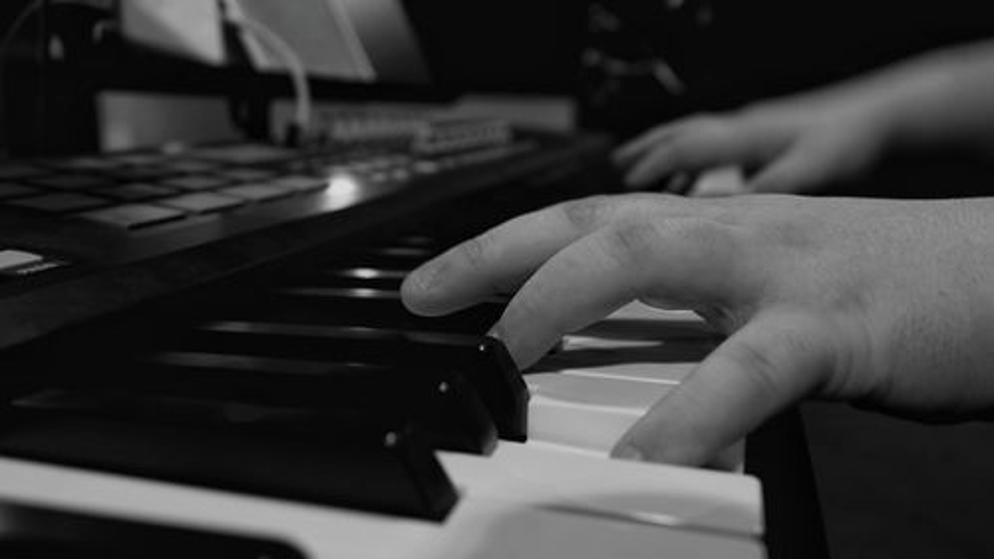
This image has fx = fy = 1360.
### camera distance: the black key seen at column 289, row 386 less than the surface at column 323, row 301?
Yes.

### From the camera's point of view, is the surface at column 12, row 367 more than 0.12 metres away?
Yes.

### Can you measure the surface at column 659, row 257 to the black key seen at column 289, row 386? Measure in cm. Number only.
8.1

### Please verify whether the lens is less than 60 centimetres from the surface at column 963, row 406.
Yes.

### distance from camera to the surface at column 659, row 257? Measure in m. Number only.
0.276

